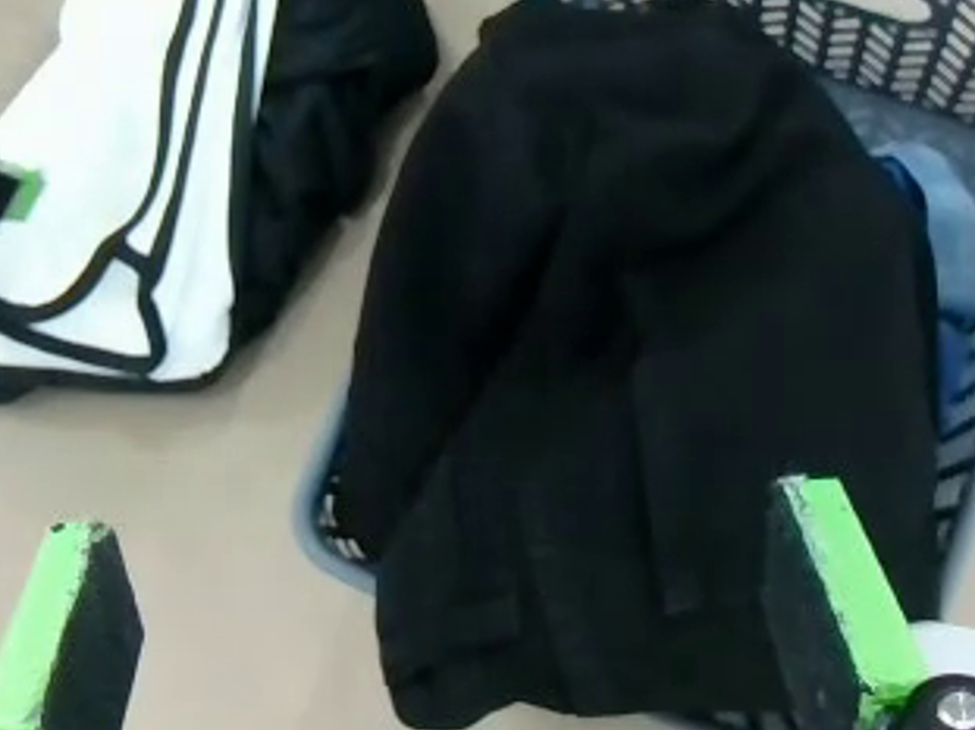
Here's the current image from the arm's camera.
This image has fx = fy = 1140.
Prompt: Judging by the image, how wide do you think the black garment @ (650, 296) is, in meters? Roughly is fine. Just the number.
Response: 0.19

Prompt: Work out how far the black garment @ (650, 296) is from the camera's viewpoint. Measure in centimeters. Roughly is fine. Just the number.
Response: 35

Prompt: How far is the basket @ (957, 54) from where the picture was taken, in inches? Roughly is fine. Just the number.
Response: 18

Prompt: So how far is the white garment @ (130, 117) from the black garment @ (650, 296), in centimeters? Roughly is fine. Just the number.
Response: 30

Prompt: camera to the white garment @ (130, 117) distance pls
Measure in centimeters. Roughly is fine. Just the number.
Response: 53

